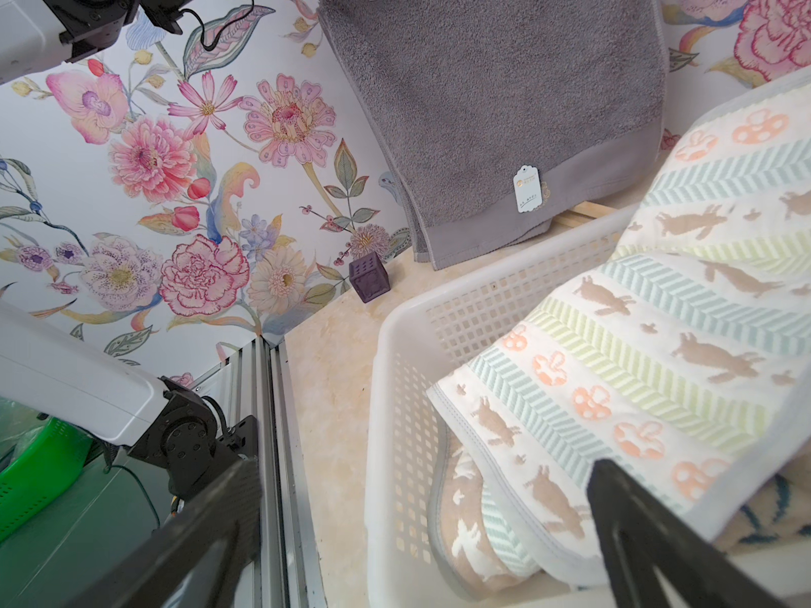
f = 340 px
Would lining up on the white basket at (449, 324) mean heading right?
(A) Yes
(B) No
(A) Yes
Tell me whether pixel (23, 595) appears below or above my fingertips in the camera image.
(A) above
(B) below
(B) below
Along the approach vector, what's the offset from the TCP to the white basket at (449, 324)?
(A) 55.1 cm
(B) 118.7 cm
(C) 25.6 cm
(C) 25.6 cm
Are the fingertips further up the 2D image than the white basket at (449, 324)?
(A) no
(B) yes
(A) no
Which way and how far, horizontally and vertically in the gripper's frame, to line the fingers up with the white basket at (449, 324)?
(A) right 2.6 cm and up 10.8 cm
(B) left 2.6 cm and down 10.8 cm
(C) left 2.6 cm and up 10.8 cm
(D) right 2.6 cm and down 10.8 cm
(D) right 2.6 cm and down 10.8 cm
